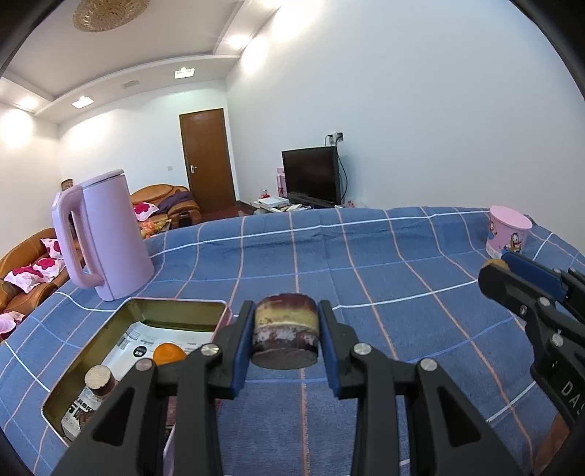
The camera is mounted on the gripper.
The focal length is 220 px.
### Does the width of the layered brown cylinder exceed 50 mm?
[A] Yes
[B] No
B

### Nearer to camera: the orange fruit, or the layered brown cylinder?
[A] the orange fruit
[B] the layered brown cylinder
B

